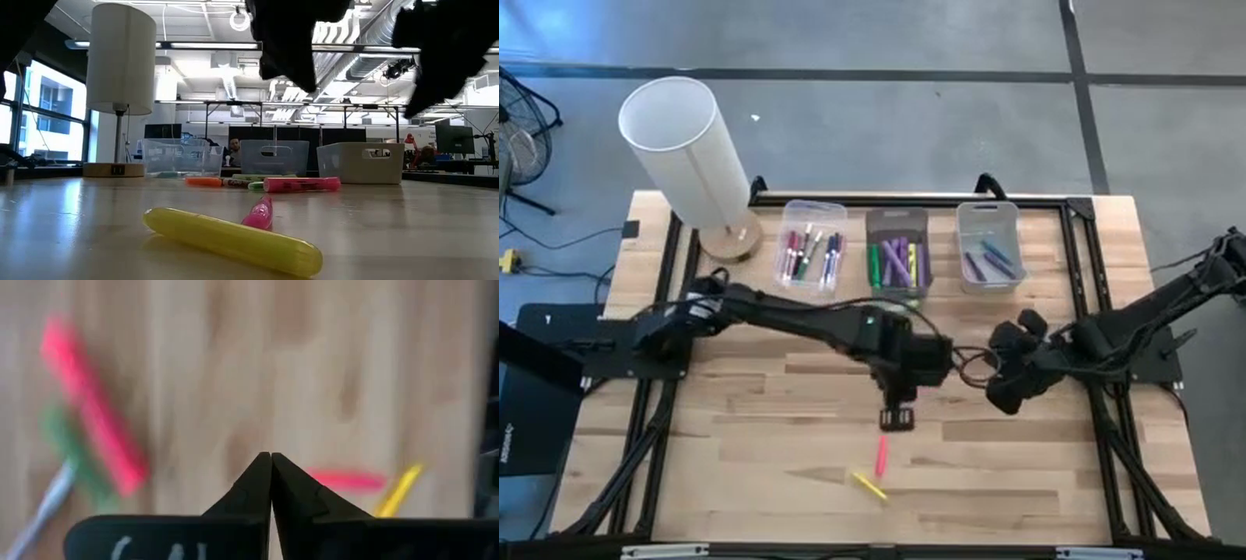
Operator: Please determine whether pixel (335, 372) is closer to the camera than the stouter pink marker @ (92, 407). (yes/no)
Robot: no
Operator: So how far away from us is pixel (158, 315) in this picture? Give it in millimeters.
Robot: 182 millimeters
Operator: Range to pixel (264, 338)? Give it in millimeters.
Robot: 198 millimeters
